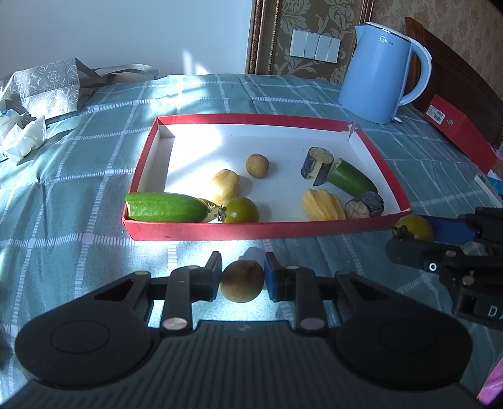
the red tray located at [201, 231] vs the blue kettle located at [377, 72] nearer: the red tray
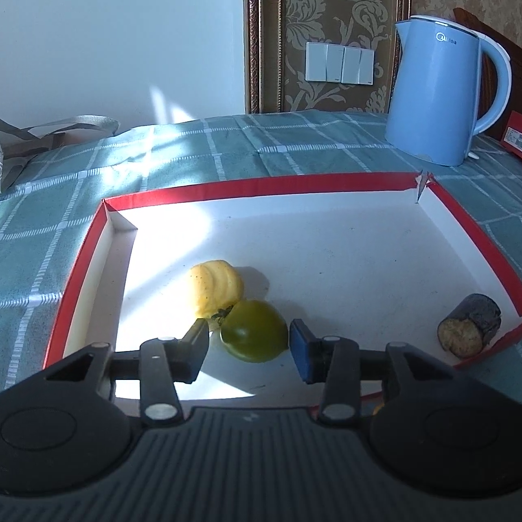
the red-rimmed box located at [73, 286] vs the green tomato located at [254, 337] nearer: the green tomato
